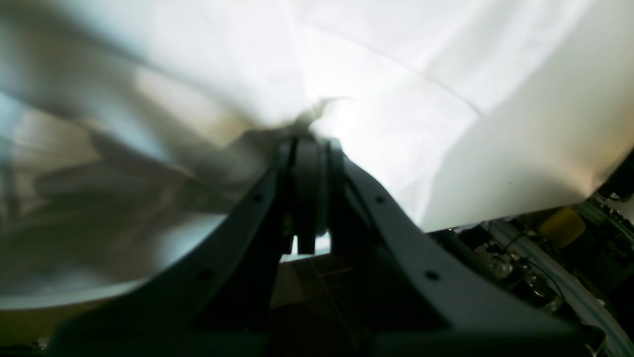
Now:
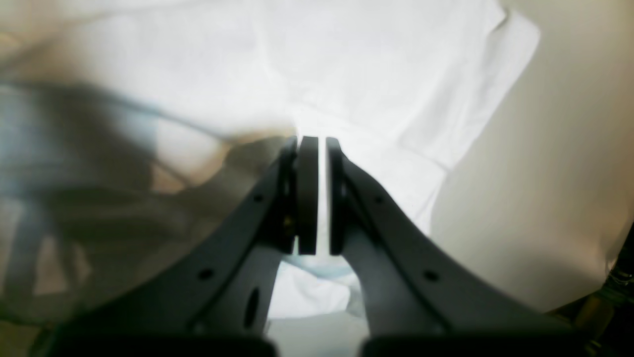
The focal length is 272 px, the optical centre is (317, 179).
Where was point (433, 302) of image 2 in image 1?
on the gripper
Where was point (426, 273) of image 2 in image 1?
on the gripper
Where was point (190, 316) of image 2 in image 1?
on the gripper
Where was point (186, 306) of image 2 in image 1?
on the gripper
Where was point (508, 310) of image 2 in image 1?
on the gripper
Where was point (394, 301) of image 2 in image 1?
on the gripper
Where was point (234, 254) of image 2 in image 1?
on the gripper
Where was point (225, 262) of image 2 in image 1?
on the gripper
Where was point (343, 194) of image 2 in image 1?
on the gripper
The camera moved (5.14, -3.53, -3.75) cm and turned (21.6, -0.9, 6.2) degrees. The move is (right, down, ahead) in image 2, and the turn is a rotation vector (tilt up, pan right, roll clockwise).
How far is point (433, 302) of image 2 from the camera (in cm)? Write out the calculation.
In image 1: it moves with the camera, so can't triangulate
Depth by eye ≈ 5.3 cm
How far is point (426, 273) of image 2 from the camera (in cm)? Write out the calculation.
In image 1: it moves with the camera, so can't triangulate
Depth by eye ≈ 6.0 cm
